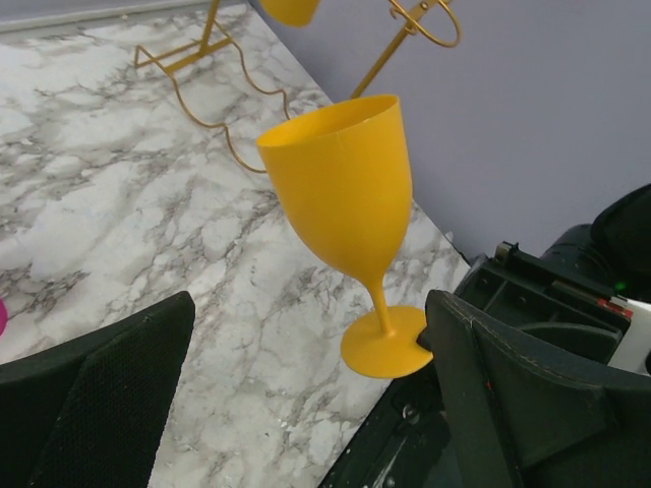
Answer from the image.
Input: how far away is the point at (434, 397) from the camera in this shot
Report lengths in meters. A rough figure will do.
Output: It's about 0.62 meters away.
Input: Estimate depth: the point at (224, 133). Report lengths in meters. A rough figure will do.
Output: Approximately 0.64 meters.
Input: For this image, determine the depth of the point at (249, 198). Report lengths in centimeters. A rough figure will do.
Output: About 61 centimeters.
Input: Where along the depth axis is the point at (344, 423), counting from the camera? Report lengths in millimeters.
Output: Close to 541 millimeters.
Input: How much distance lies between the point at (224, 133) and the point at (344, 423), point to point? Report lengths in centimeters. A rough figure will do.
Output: They're about 47 centimeters apart.
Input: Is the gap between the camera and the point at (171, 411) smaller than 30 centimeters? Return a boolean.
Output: false
